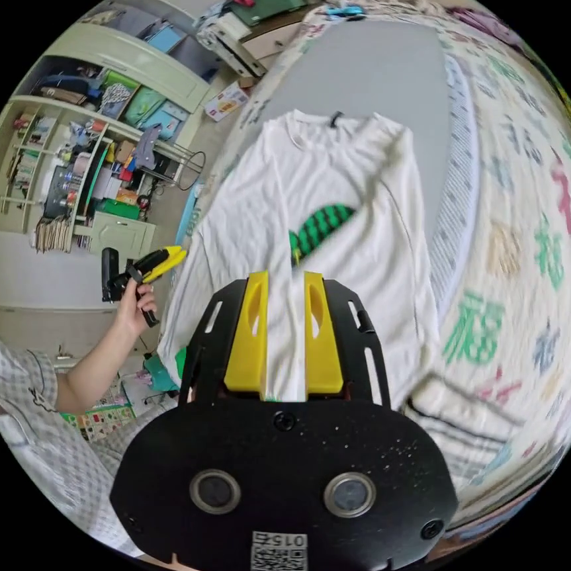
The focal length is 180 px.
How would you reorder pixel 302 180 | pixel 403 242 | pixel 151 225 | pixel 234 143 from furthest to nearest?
pixel 151 225 → pixel 234 143 → pixel 302 180 → pixel 403 242

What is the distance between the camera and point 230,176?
14.59 inches

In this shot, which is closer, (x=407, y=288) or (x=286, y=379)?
(x=407, y=288)

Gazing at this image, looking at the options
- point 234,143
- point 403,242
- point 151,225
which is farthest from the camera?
point 151,225

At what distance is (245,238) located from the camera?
33.7cm

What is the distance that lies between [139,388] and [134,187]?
210.3 cm

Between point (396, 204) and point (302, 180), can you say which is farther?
point (302, 180)

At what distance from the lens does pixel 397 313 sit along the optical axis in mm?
213

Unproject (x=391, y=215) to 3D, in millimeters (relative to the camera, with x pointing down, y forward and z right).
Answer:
(-91, 211, 140)

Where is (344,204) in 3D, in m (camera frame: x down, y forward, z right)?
(-0.119, 0.250, 0.087)

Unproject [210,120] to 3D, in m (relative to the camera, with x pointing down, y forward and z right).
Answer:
(-1.642, 1.316, -0.755)

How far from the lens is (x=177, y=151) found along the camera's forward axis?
1.369m

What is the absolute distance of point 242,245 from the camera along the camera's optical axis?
13.36 inches

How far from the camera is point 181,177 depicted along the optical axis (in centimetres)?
148.2

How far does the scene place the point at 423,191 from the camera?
0.642 ft

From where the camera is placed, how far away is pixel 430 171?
0.188 metres

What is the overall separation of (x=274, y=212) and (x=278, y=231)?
0.126 feet

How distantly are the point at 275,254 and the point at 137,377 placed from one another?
1758 mm

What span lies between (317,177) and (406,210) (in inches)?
5.86

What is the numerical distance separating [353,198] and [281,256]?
0.142 m

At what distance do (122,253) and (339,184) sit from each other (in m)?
2.163

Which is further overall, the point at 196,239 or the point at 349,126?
the point at 196,239

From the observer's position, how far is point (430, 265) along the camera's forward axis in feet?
0.646
